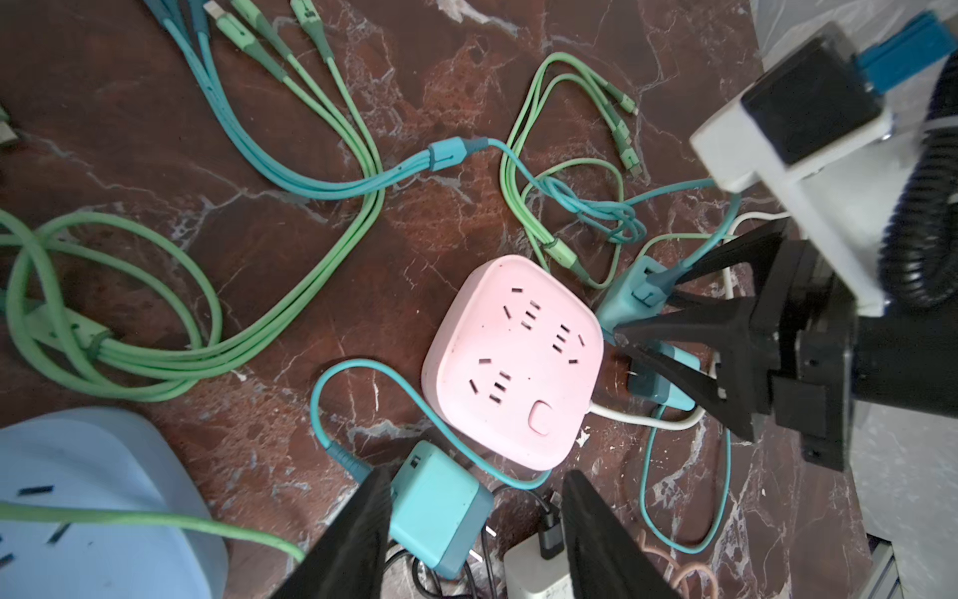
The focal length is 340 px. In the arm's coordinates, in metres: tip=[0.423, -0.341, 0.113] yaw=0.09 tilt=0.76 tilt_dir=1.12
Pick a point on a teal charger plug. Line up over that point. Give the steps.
Teal charger plug: pixel (440, 500)
Where the gripper would land: (392, 427)
Error right in the image ≈ 0.017 m
Error up in the image ≈ -0.029 m
Image right, in the arm's axes = (cos(yaw), sin(yaw)) = (cos(0.09), sin(0.09)) = (0.996, 0.090)
Image up, in the arm's axes = (-sin(yaw), cos(yaw)) = (-0.090, 0.996)
Move = error right × image right + error up × image up = 0.017 × (0.996, 0.090) + (-0.029) × (-0.090, 0.996) = (0.020, -0.027) m
Target = tip + move = (0.423, -0.341) + (0.020, -0.027) = (0.443, -0.368) m
Distance to move = √(0.020² + (-0.027)²) = 0.034 m
Already lined up (within 0.02 m)? 0.034 ≥ 0.02, so no
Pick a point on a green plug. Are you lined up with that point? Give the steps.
Green plug: pixel (317, 34)
Where the gripper would land: (392, 427)
Error right in the image ≈ -0.051 m
Error up in the image ≈ 0.193 m
Image right, in the arm's axes = (cos(yaw), sin(yaw)) = (cos(0.09), sin(0.09)) = (0.996, 0.090)
Image up, in the arm's axes = (-sin(yaw), cos(yaw)) = (-0.090, 0.996)
Move = error right × image right + error up × image up = -0.051 × (0.996, 0.090) + 0.193 × (-0.090, 0.996) = (-0.068, 0.188) m
Target = tip + move = (0.423, -0.341) + (-0.068, 0.188) = (0.355, -0.153) m
Distance to move = √((-0.068)² + 0.188²) = 0.200 m
Lined up (within 0.02 m)? 0.200 ≥ 0.02, so no
